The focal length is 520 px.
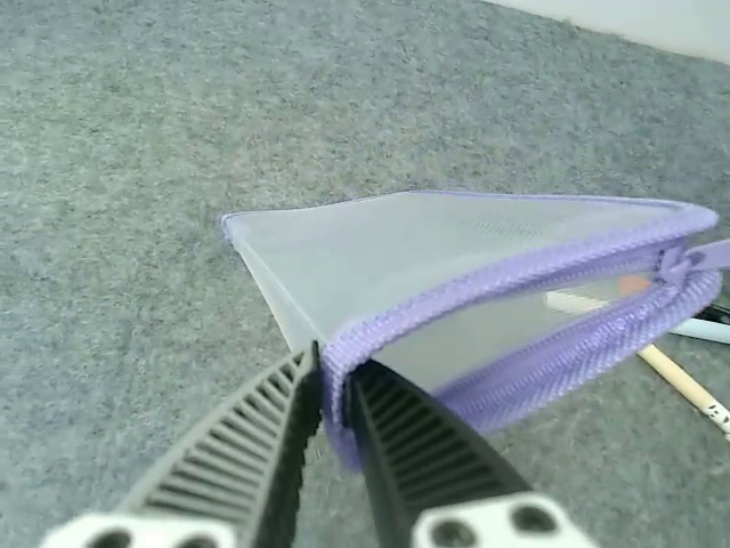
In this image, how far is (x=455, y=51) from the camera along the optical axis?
0.337m

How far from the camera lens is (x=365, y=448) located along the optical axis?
105 millimetres

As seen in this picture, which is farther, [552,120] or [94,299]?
[552,120]

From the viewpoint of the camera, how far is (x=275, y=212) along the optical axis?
10.82 inches

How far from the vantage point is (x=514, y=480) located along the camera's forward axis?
0.277 feet

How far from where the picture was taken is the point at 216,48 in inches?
11.86

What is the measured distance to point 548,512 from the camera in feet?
0.243

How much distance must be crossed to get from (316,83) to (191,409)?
0.194 metres

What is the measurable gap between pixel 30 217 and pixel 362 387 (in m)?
0.210

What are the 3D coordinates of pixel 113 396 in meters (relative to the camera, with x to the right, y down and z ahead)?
(-0.107, 0.055, 0.229)

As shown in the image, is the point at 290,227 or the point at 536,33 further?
the point at 536,33

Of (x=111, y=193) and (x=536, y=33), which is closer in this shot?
(x=111, y=193)

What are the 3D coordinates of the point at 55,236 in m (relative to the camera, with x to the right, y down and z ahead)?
(-0.142, -0.016, 0.246)

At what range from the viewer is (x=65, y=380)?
0.746 ft

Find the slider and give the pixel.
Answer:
(683, 266)

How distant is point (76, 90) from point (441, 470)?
278 mm

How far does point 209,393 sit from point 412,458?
6.55 inches

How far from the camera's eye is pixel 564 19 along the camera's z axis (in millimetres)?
366
